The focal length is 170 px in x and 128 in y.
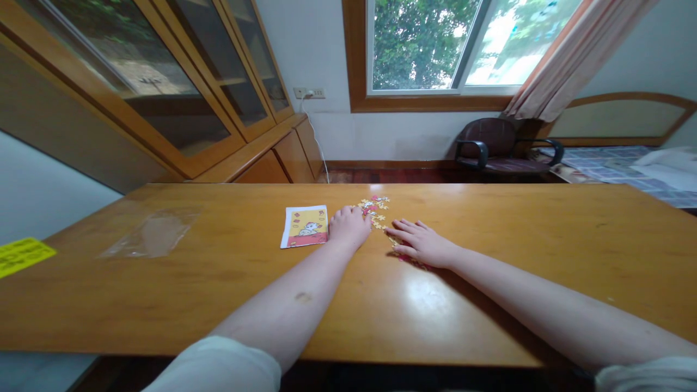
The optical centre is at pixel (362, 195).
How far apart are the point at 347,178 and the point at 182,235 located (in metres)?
1.502

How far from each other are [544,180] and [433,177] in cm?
91.3

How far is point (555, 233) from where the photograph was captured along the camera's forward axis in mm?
424

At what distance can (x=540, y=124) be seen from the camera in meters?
1.417

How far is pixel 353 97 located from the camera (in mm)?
1375

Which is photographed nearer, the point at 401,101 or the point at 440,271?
the point at 440,271

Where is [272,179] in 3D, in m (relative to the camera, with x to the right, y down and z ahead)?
(-0.489, -0.115, 0.931)

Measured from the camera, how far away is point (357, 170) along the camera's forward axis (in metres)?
1.911

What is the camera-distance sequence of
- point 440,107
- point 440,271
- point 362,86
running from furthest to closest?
point 440,107, point 362,86, point 440,271

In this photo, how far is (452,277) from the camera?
316mm

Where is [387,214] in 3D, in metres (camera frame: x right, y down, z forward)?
(0.069, 0.069, 0.467)

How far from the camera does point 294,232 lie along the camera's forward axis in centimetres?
42.3

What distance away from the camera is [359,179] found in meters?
1.895

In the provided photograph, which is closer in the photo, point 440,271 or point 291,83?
point 440,271

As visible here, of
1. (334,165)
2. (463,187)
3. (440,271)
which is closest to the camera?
(440,271)

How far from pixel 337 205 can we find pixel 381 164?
1530 millimetres

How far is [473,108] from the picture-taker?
1.468m

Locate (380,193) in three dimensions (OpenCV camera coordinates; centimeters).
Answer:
(5.8, -0.7, 53.7)

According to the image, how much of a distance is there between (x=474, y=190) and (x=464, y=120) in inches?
56.69

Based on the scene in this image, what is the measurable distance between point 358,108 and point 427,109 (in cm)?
59.3

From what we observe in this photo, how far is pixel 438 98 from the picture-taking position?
4.523 ft

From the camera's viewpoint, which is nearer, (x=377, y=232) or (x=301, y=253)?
(x=301, y=253)

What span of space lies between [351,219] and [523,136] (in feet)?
6.460
